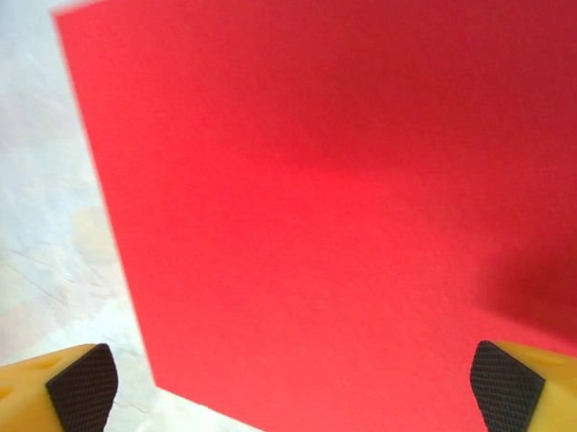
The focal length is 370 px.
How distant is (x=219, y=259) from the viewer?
150mm

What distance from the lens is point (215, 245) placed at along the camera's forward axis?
14.8 cm

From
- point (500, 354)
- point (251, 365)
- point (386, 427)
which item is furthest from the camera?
point (251, 365)

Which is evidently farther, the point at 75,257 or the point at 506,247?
the point at 75,257

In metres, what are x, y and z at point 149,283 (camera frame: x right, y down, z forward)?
(-0.067, 0.033, 0.179)

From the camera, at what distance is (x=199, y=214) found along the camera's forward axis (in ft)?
0.48

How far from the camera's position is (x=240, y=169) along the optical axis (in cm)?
13.0

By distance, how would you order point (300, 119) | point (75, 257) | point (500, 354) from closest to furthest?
point (500, 354), point (300, 119), point (75, 257)

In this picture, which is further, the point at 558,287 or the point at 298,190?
the point at 298,190

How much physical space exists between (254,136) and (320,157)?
0.078 feet

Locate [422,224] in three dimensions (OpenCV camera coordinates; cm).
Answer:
(3.8, 0.2, 10.5)

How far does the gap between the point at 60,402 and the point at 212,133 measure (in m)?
0.09

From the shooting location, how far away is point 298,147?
11.6cm

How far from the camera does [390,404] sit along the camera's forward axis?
0.13m

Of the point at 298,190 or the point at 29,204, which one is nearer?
the point at 298,190

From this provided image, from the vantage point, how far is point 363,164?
0.11 meters

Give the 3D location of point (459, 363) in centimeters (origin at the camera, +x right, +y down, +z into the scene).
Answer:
(5.3, 4.5, 11.3)

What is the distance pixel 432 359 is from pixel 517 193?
5.8cm

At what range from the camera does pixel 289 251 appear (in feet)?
0.43

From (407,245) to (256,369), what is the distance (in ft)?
0.30

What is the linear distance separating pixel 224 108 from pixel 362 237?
6.2 cm

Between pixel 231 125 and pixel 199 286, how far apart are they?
7.4 centimetres

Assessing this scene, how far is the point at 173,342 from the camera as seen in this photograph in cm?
18.5
